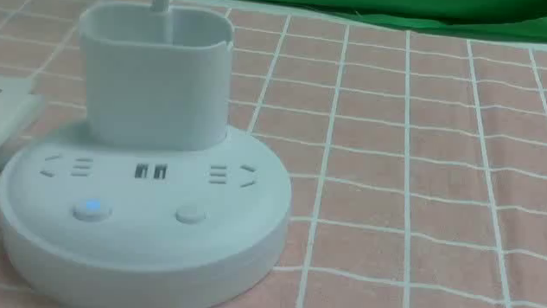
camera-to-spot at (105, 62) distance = 371mm
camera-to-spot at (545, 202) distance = 439mm
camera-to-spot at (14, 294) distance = 343mm
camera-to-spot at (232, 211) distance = 356mm
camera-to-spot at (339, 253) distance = 385mm
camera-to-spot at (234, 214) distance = 354mm
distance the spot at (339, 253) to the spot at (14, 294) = 150mm
